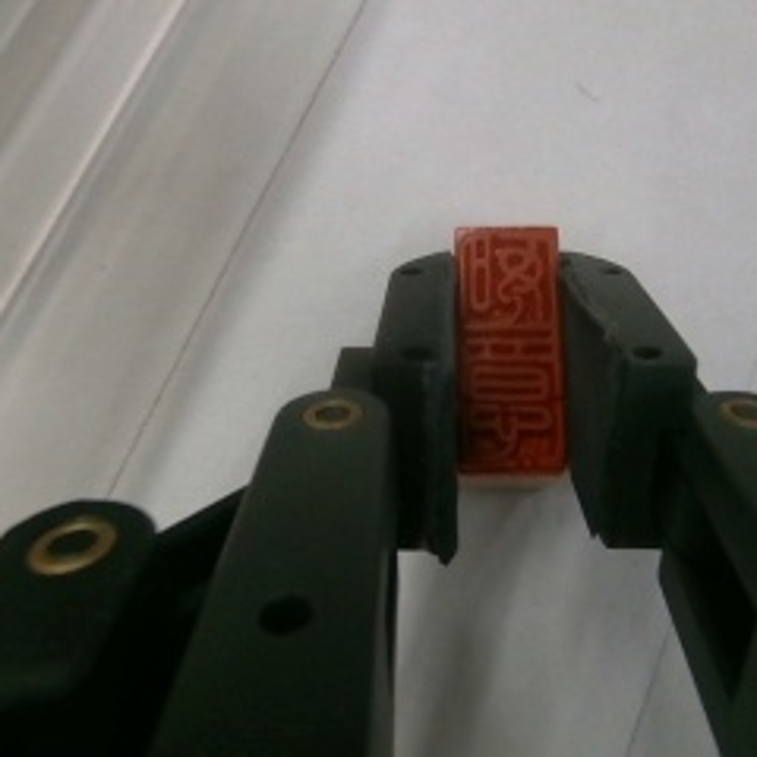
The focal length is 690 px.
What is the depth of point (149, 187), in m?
0.125
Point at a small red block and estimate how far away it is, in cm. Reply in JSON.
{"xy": [509, 354], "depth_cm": 10.3}
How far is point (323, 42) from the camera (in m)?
0.131
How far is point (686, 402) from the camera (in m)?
0.082
